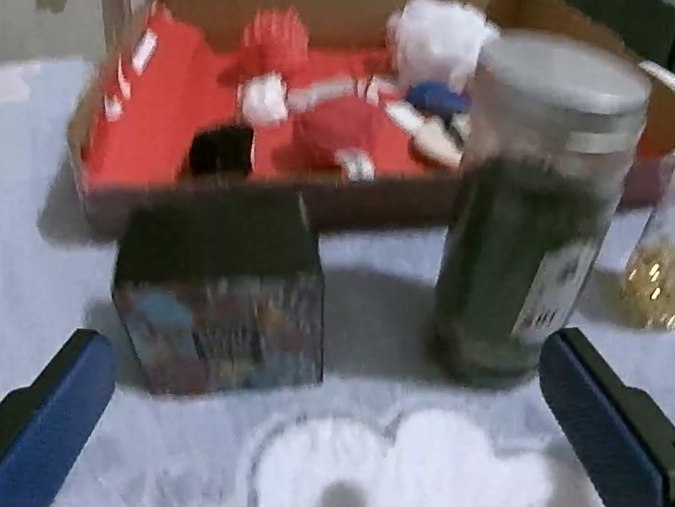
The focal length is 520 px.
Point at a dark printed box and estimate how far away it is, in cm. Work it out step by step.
Position in the image: (224, 300)
Opposite edges: (113, 301), (324, 285)
Span in pixels = sqrt((324 - 113)^2 + (301 - 285)^2) = 212 px
Physical span: about 6.6 cm
Distance = focal length * physical span / span in pixels = 520 * 6.6 / 212 = 16.2 cm
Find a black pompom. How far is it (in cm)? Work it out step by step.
Position in the image: (224, 148)
Opposite edges: (189, 149), (252, 150)
Span in pixels = sqrt((252 - 189)^2 + (150 - 149)^2) = 63 px
Physical span: about 3.6 cm
Distance = focal length * physical span / span in pixels = 520 * 3.6 / 63 = 29.7 cm
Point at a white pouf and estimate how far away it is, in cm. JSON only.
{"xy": [442, 35], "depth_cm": 37.9}
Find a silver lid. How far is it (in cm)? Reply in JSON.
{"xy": [568, 76], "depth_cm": 13.4}
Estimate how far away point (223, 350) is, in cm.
16.8
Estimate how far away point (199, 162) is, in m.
0.273
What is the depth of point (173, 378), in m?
0.173
